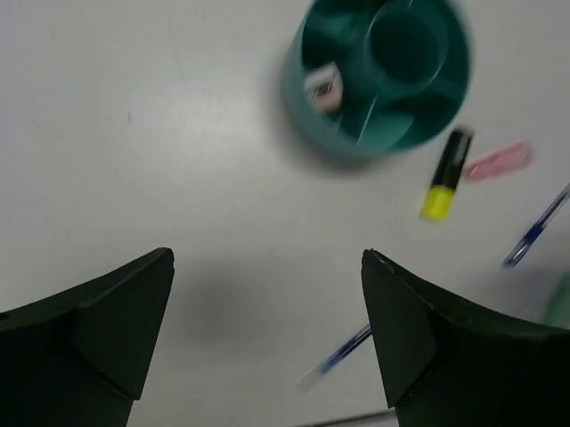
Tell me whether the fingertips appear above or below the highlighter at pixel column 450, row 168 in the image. below
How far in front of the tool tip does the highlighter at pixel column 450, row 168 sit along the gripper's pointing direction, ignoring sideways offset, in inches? 8 in
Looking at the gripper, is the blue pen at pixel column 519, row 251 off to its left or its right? right
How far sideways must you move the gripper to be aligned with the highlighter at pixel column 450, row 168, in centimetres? right: 19 cm
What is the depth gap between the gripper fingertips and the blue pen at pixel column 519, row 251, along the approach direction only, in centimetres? 15 cm
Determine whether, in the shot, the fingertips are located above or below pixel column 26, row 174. below
